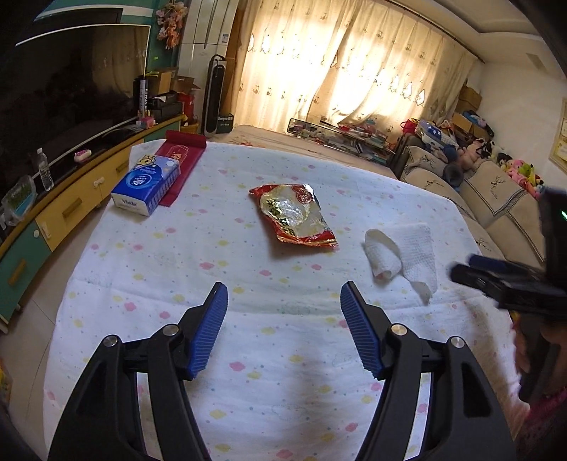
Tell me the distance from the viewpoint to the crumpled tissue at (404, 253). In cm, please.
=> Its depth is about 21.0 cm.
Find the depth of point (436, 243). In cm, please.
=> About 28.6 cm.
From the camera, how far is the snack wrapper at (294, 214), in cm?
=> The snack wrapper at (294, 214) sits about 23.4 cm away.
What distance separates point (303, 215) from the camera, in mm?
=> Roughly 235 mm from the viewpoint.
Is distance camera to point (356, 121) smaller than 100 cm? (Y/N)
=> N.
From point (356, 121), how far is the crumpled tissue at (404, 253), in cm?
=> I'd say 269.0 cm.
